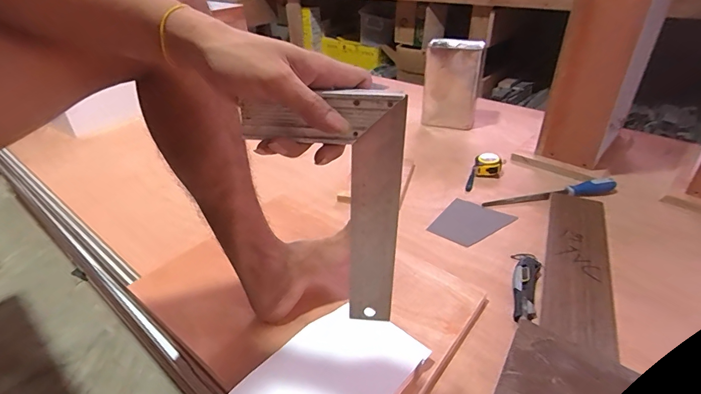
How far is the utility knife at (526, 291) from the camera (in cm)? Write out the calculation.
Edges: (525, 253), (528, 320)
Real size across the line of sight: about 11.3 cm
Size in the image = sqrt((528 - 525)^2 + (320 - 253)^2) = 67 px
Focal length: about 390 px
Distance from the camera = focal length * real size / size in the image = 390 * 11.3 / 67 = 65.8 cm
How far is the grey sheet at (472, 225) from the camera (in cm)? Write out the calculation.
Edges: (426, 230), (517, 218)
Real size across the line of sight: about 19.1 cm
Size in the image = sqrt((517 - 426)^2 + (230 - 218)^2) = 92 px
Distance from the camera = focal length * real size / size in the image = 390 * 19.1 / 92 = 81.0 cm
